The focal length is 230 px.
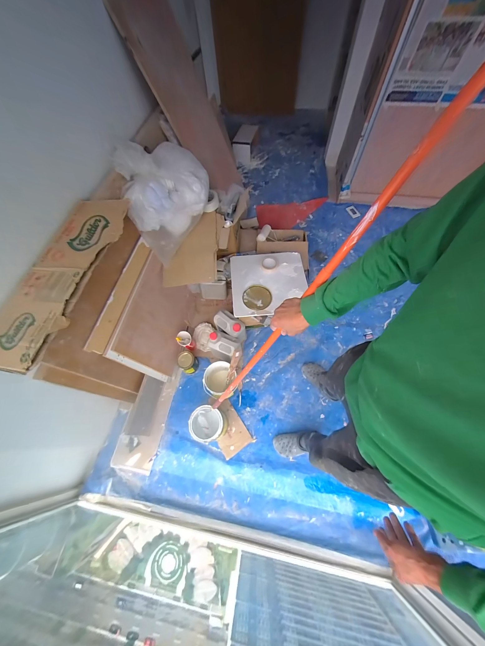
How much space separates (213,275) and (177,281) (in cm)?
19.5

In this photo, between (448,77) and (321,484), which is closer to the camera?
(321,484)

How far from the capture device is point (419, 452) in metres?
0.27

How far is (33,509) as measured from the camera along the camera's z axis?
0.93 metres

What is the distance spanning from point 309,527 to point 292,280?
1.23 meters

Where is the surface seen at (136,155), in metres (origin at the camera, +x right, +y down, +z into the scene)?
(-0.459, -0.725, 0.977)

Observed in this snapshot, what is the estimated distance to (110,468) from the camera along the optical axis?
1.23 m

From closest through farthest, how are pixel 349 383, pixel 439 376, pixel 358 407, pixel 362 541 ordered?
pixel 439 376 < pixel 358 407 < pixel 349 383 < pixel 362 541

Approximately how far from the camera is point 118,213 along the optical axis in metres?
0.81

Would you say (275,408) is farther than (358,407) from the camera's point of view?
Yes

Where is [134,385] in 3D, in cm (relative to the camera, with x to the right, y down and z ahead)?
(-59.4, 34.2, 124.0)

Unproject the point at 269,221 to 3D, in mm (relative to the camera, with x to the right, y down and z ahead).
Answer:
(250, -948, 2114)

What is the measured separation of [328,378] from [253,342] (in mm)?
734

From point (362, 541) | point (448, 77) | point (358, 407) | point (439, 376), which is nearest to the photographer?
point (439, 376)

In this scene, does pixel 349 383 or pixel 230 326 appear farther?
pixel 230 326

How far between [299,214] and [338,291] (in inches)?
73.84

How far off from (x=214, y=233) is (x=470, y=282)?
3.884 ft

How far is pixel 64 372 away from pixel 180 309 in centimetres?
71.8

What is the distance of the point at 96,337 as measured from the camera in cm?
96.5

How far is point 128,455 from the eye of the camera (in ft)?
4.14

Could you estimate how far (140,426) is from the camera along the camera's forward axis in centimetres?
125.2

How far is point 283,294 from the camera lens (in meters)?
1.24

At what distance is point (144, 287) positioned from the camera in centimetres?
114.9
